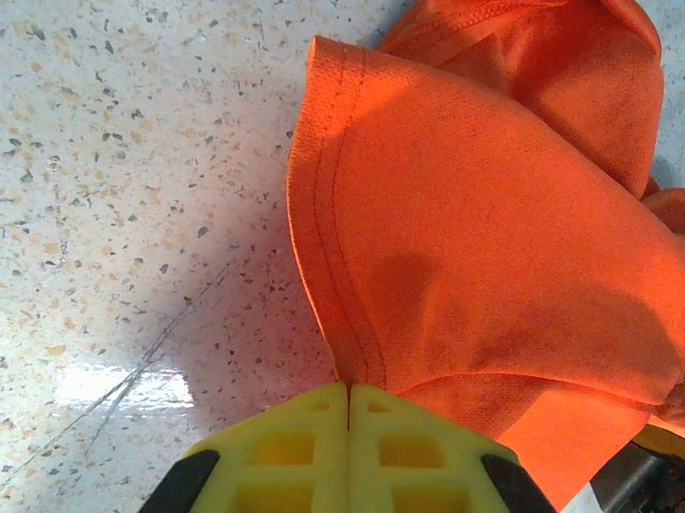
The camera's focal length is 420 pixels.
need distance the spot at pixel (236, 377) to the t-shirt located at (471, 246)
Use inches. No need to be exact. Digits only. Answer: 4
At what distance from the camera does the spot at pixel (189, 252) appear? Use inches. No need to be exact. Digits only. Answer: 6
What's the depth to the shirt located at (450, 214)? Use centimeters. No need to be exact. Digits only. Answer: 15
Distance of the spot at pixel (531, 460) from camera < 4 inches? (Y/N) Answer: N
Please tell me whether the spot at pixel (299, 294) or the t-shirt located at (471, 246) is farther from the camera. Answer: spot at pixel (299, 294)
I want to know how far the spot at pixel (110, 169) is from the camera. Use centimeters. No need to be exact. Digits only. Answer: 13
